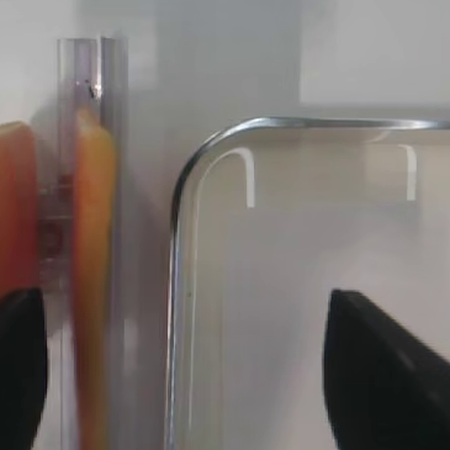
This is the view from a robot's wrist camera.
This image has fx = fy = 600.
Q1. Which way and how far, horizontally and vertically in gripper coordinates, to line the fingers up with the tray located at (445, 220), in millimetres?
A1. 99 millimetres to the right and 29 millimetres down.

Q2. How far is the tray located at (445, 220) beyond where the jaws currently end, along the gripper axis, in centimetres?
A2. 10.3 centimetres.

